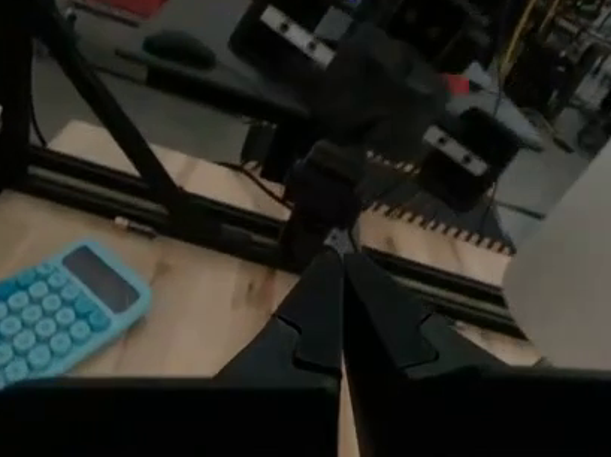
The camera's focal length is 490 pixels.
With the gripper as reference, the blue calculator near column 36, row 321 sits to the left.
According to the wrist camera, the blue calculator near column 36, row 321 sits relative to the claw's center line at 19.4 cm down.
Seen from the camera, the blue calculator near column 36, row 321 lies at a depth of 41.3 cm.
